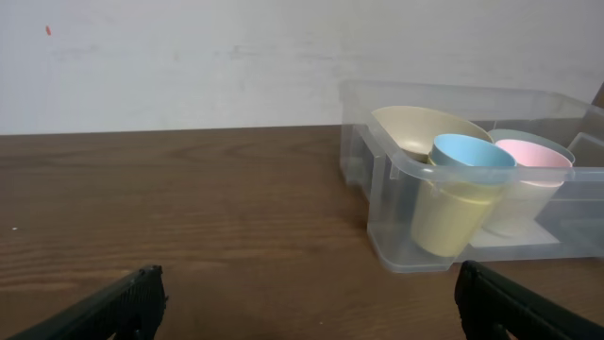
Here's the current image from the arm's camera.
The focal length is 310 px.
Is the container located at 387,212 nearer to the point the photo was taken from than the white wall located at 189,58?
yes

Is the point at 120,80 nearer to the point the photo was taken from than the point at 584,189?
no

Is the point at 350,251 nearer to the point the photo was taken from than the point at 184,280?
no

